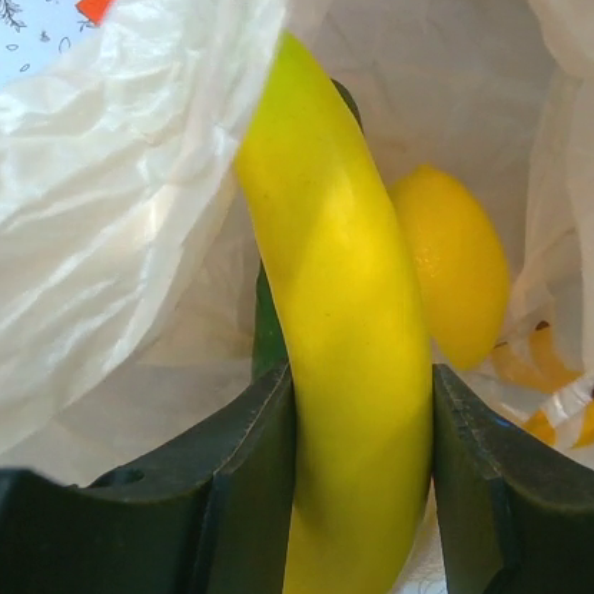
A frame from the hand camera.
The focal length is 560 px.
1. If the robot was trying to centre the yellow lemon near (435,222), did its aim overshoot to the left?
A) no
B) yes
B)
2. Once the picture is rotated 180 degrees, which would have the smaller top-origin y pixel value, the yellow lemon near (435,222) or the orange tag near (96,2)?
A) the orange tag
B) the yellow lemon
B)
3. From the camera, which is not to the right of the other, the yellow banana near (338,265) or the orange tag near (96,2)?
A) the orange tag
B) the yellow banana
A)
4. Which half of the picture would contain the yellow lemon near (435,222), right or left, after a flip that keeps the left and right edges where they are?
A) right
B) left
A)
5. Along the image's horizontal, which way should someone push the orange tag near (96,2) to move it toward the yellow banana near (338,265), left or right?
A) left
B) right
B)
